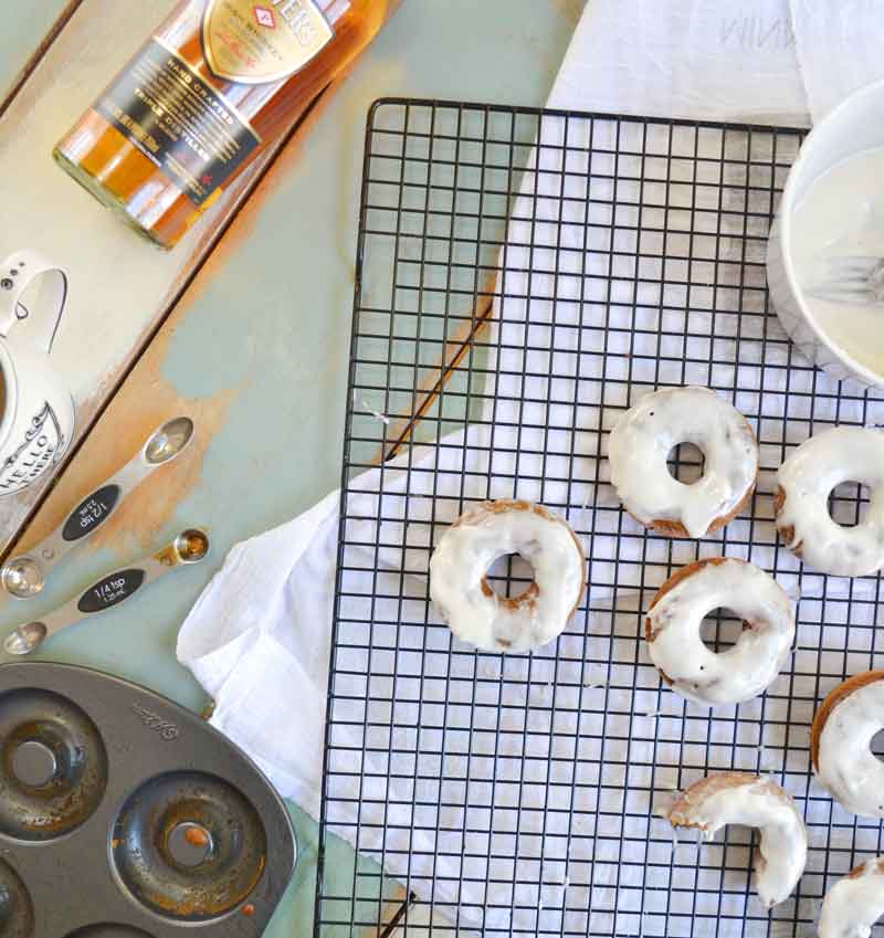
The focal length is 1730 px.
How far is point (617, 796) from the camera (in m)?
0.894
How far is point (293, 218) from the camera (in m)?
0.898
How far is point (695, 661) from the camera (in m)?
0.854
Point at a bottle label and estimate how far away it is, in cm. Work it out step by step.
Location: (177, 120)
Edge pixels: (126, 67), (232, 174)
Size in the image = √((232 − 126)² + (174 − 67)²) = 151 px
True size ≈ 7.3 cm
Depth = focal length × true size ÷ size in the image = 1730 × 7.3 ÷ 151 = 83.6 cm
